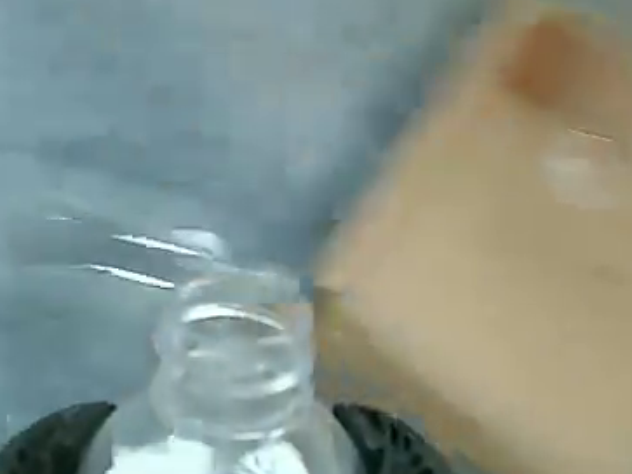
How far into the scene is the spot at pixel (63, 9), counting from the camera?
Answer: 307 millimeters
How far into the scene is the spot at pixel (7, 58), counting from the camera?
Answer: 293 millimeters
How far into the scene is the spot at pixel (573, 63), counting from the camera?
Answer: 314 millimeters
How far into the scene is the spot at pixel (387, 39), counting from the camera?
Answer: 332 millimeters
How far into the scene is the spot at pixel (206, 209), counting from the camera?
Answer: 283 millimeters
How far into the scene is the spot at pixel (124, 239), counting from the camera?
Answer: 272 millimeters
